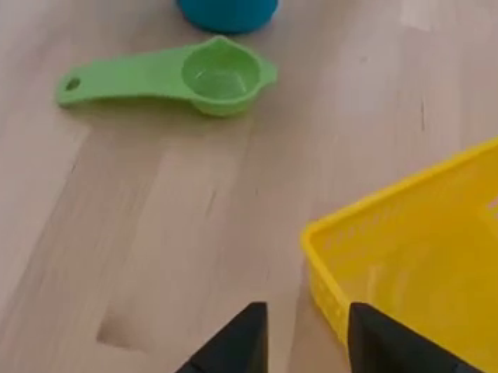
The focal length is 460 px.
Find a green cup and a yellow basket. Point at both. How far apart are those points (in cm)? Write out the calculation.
Green cup: at (180, 77), depth ≈ 27.1 cm
Yellow basket: at (497, 260), depth ≈ 26.1 cm
Offset across the image ≈ 21.4 cm
Depth offset = 27.1 − 26.1 = 1.0 cm
Total distance = √(offset across the image² + depth offset²) = √(21.4² + 1.0²) = 21.4 cm
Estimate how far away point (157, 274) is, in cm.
22.8
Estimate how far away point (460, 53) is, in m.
0.343
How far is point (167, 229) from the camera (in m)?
0.241
